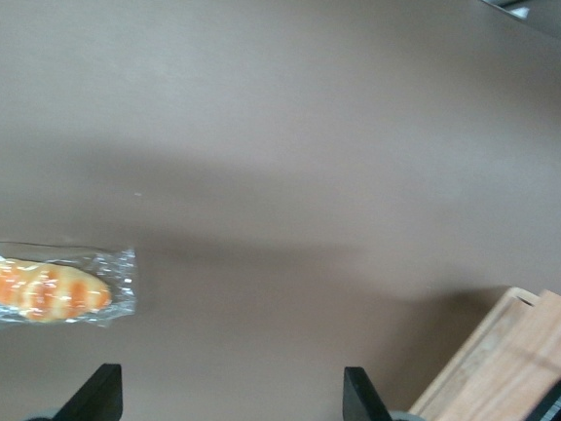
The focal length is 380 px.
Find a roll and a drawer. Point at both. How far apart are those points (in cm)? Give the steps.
Roll: pixel (38, 288), depth ≈ 40.2 cm
Drawer: pixel (498, 383), depth ≈ 54.2 cm
Difference across the image ≈ 60.3 cm
Depth difference = 54.2 - 40.2 = 14.0 cm
Distance = √(difference across the image² + depth difference²) = √(60.3² + 14.0²) = 61.9 cm
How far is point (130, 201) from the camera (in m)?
0.426
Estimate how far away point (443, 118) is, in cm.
49.0
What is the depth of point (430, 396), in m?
0.612
